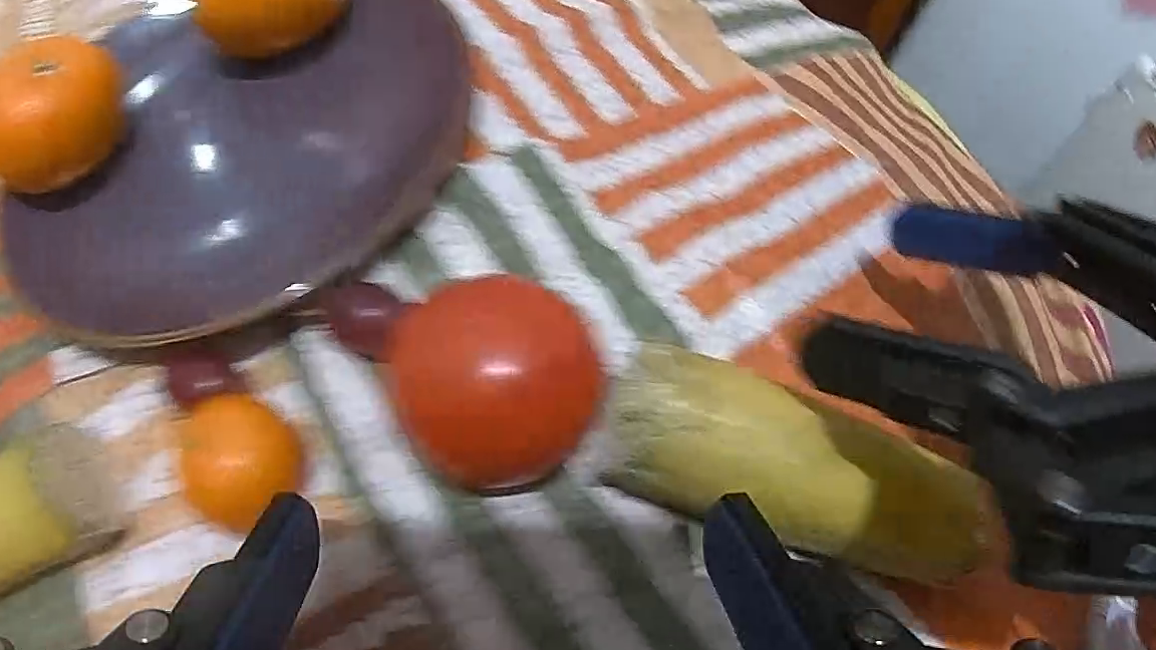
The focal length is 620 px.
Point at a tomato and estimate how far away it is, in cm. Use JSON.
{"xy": [495, 381], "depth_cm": 12.4}
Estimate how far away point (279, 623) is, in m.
0.09
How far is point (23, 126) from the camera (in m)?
0.15
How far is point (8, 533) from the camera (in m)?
0.11
